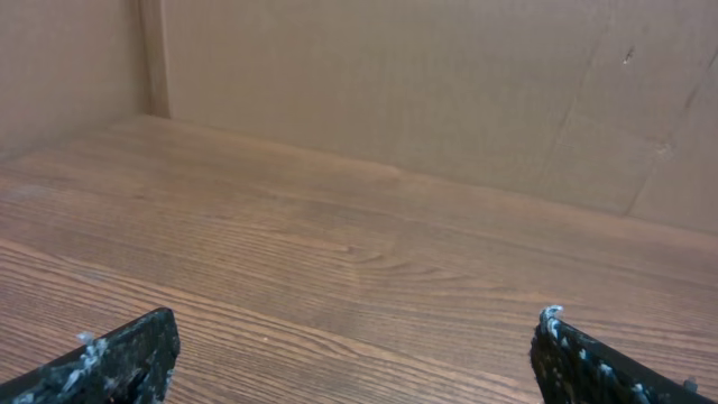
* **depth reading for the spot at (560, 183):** 58.5 cm
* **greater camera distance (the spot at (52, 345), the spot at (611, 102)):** the spot at (611, 102)
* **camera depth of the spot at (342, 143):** 63.6 cm
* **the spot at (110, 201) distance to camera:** 43.0 cm
